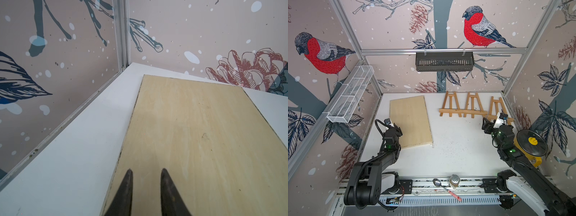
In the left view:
Lateral offset direction of the flat rectangular plywood board located at (207, 140) relative to the TCP: left or right? Tell me briefly.
My answer: right.
Report the distance the flat rectangular plywood board located at (207, 140) lies ahead of the fingertips along the gripper's heading. Tell me briefly.
Still 0.114 meters.
